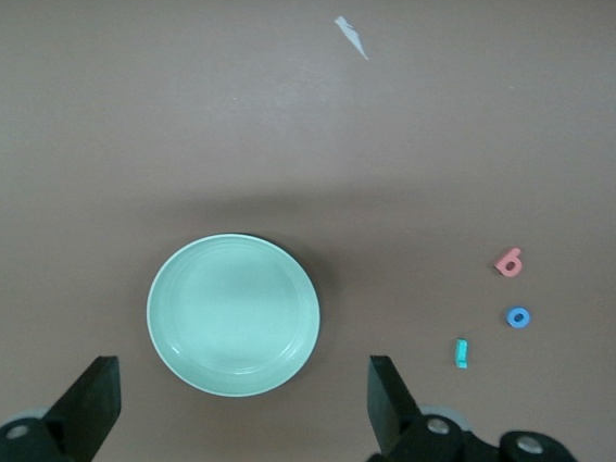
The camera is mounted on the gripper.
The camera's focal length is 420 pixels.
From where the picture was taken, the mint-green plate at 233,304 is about 0.499 m away.
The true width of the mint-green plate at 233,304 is 0.196 m.
